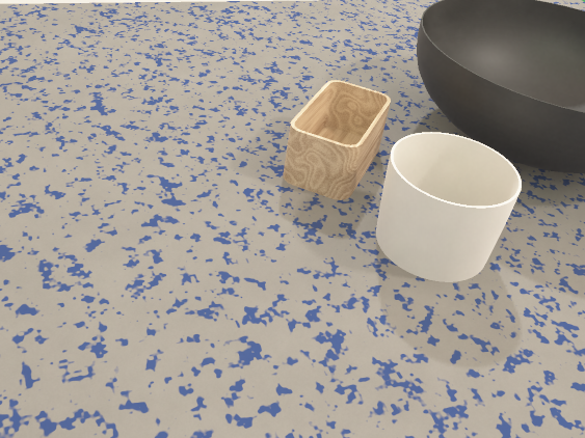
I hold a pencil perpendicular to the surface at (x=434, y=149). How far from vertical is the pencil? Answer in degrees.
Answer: 88
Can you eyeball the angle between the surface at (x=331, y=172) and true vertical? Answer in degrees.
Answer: 0
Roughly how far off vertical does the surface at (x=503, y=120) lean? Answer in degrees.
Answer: 13
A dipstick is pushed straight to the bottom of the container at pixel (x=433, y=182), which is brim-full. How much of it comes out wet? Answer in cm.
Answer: 5
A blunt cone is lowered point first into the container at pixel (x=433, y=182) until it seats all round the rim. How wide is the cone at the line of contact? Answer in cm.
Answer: 7
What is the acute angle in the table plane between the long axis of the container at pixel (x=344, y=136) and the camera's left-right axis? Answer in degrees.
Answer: 67
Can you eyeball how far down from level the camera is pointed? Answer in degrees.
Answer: 39
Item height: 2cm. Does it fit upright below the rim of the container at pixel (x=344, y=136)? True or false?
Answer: true
